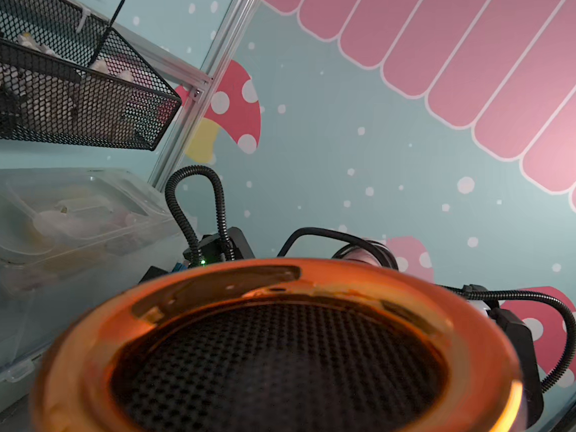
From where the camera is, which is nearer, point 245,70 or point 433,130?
point 433,130

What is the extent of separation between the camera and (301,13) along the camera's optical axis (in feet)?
2.409

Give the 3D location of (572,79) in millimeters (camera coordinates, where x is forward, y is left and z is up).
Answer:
(622, -505, 225)

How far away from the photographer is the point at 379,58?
2.304 ft

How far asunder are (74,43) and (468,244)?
74.2 centimetres

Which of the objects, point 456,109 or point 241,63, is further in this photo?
point 241,63

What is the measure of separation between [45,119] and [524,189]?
75.9cm

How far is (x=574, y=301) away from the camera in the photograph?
0.652 m

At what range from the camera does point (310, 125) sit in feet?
2.458

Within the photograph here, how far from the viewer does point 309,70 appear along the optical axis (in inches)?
29.15

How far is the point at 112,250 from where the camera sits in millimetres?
457

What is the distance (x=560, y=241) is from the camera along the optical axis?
0.648m

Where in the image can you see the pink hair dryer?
(279, 376)

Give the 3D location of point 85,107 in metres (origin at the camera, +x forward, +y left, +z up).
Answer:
(0.344, 0.207, 0.102)

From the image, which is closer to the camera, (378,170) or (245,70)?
(378,170)

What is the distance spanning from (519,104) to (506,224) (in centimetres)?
21.0

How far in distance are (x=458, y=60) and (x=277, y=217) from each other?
18.27 inches

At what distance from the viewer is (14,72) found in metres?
0.281
